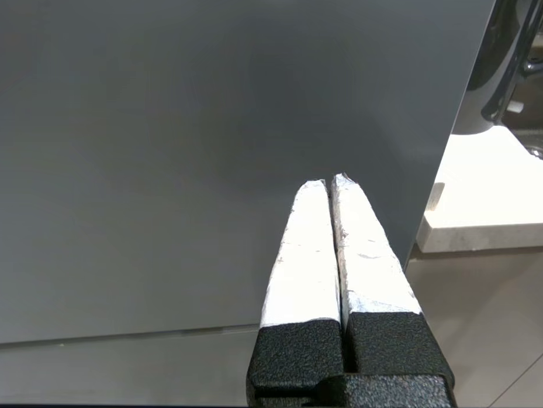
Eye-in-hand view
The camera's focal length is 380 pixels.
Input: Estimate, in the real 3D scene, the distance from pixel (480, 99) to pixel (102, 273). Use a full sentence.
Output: The 3D distance between pixel (480, 99) and pixel (102, 273) comes to 463 mm.
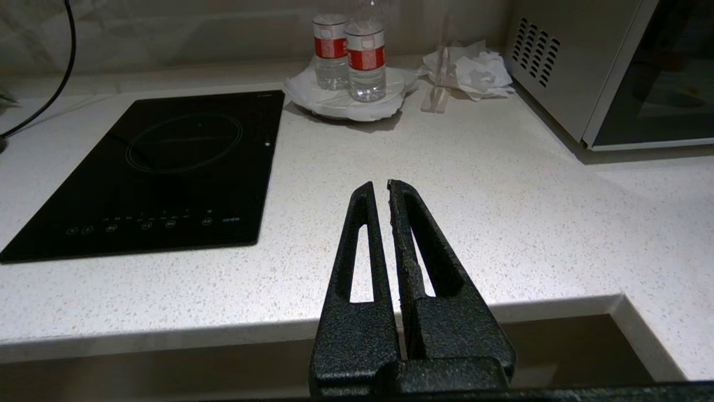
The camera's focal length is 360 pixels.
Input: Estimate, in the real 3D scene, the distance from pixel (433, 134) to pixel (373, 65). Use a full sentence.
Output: The 3D distance between pixel (433, 134) and pixel (373, 65) comes to 150 mm.
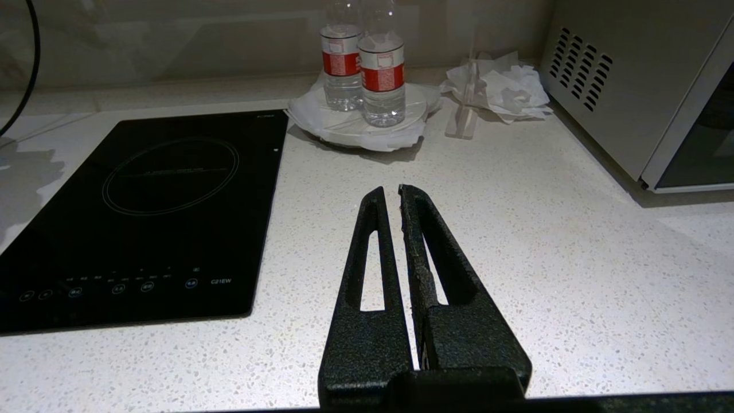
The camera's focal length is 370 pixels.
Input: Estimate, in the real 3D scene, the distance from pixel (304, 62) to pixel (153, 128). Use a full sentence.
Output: The 3D distance between pixel (304, 62) and pixel (153, 128) comes to 289 mm.
